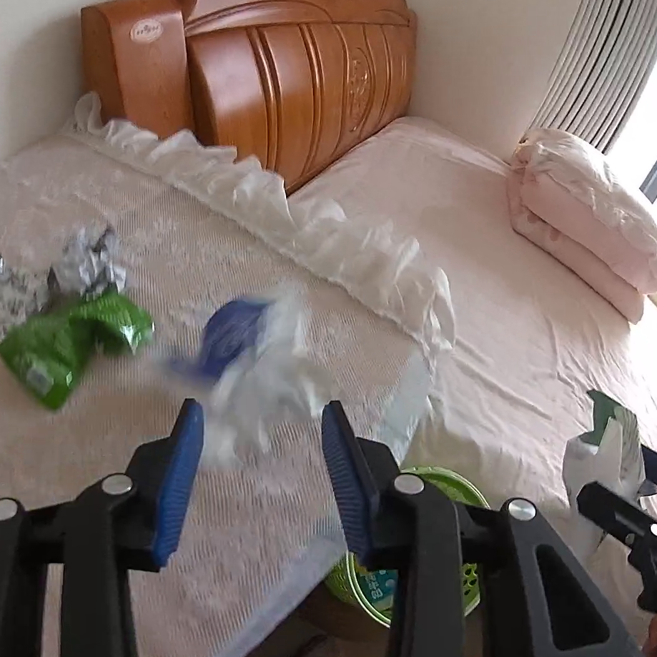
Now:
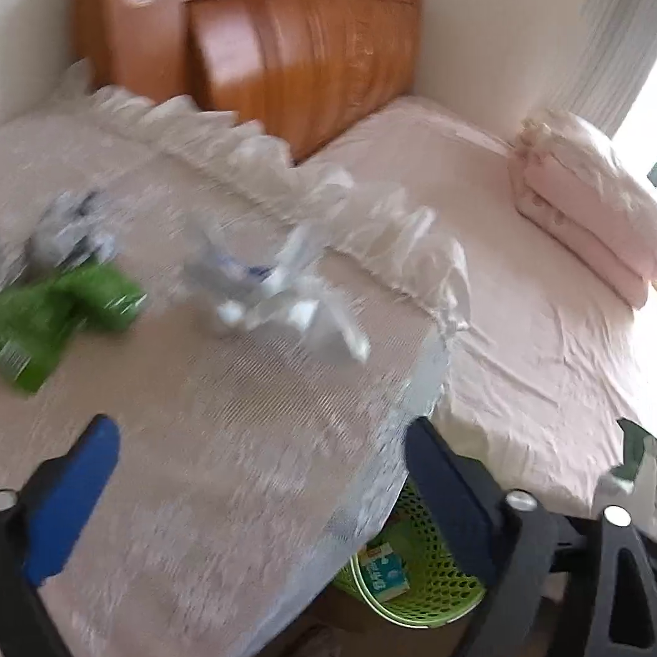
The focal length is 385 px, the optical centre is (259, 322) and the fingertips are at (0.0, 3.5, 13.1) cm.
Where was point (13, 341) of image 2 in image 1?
[39, 363]
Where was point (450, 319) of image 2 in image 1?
[433, 342]
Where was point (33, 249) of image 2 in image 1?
[54, 281]
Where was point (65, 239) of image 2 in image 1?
[85, 273]
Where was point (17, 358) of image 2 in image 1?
[43, 378]
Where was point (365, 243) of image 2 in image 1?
[354, 274]
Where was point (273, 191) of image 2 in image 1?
[271, 225]
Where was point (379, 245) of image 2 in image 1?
[367, 276]
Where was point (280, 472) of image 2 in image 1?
[275, 477]
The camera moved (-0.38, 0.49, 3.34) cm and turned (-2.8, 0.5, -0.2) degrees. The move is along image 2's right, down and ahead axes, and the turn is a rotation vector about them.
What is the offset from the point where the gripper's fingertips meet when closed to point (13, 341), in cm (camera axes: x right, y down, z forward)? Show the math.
Match in image 1: (39, 363)
Lens distortion: too large to triangulate
Depth ≈ 20.0 cm
Right of the camera ≈ -15.0 cm
Down from the camera ≈ 1.2 cm
From the fingertips = (right, down, depth) − fingertips = (-15.0, 1.2, 20.0) − (0.0, 3.5, 13.1) = (-15.0, -2.3, 6.9) cm
Between the fingers? no
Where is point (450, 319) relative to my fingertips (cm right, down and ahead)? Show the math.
Match in image 1: (433, 342)
Lens distortion: too large to triangulate
Depth ≈ 29.2 cm
Right of the camera ≈ 15.8 cm
Down from the camera ≈ -0.2 cm
From the fingertips = (right, down, depth) − fingertips = (15.8, -0.2, 29.2) − (0.0, 3.5, 13.1) = (15.8, -3.7, 16.1) cm
Between the fingers? no
